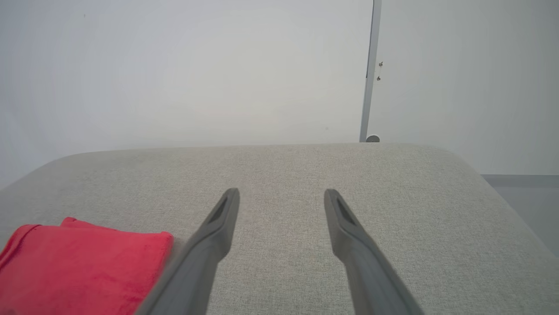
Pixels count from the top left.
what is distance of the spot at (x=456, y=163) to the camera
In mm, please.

The depth is 379 millimetres.

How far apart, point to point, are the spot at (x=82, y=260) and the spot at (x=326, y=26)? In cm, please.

I'd say 62.4 centimetres.

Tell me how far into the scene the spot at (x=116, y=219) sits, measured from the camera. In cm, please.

Somewhere near 32.9 centimetres.

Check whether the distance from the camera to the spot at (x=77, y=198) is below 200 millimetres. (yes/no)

no

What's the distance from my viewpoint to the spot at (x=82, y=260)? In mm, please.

Approximately 225 millimetres.

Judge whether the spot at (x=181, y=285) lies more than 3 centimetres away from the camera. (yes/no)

yes

